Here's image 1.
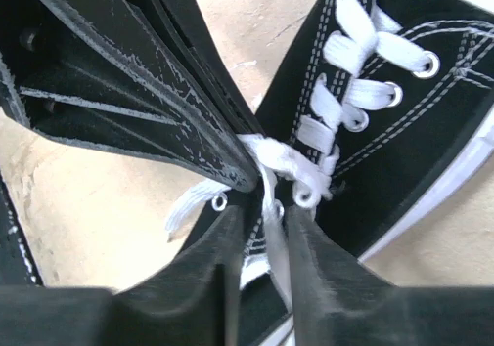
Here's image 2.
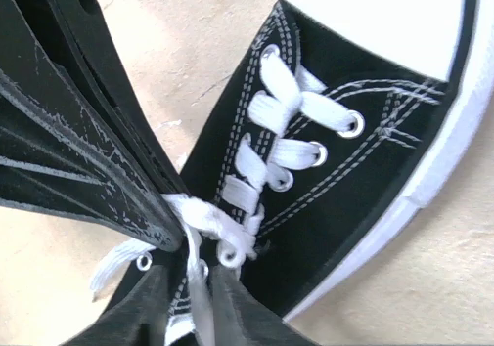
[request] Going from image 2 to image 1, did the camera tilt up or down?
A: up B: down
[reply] B
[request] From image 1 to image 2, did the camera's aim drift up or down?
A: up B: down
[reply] A
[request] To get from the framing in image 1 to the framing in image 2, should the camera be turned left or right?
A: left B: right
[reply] B
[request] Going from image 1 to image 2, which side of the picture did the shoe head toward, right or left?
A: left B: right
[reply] A
